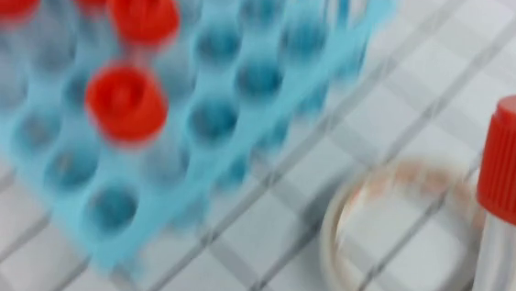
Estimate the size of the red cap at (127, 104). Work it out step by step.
True size: about 3.4 cm
Edge pixels: (106, 68), (149, 140)
Apparent size = sqrt((149 - 106)^2 + (140 - 68)^2) = 84 px
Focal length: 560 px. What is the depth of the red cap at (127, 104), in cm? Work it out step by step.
Distance = focal length * true size / apparent size = 560 * 3.4 / 84 = 22.7 cm
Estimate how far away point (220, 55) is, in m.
0.31
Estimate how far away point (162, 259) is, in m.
0.32
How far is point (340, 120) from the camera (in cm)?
35.2
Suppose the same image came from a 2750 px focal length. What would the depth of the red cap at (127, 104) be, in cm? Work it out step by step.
Distance = focal length * true size / apparent size = 2750 * 3.4 / 84 = 111.3 cm
